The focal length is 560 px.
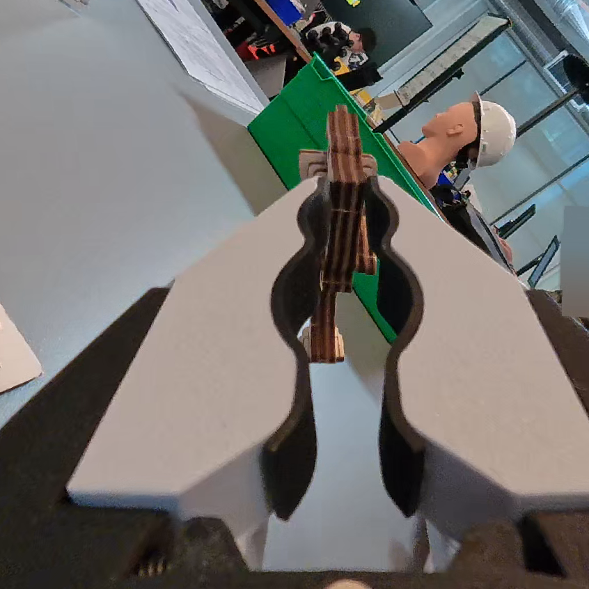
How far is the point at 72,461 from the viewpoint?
74 mm

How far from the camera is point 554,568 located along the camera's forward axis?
0.060 meters

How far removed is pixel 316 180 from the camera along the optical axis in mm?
130

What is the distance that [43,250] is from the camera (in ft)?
0.671

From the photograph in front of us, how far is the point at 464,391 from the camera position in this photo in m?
0.076

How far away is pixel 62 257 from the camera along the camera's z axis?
0.691 feet

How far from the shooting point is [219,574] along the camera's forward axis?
0.190ft

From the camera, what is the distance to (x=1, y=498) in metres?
0.071

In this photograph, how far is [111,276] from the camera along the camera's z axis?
229 millimetres
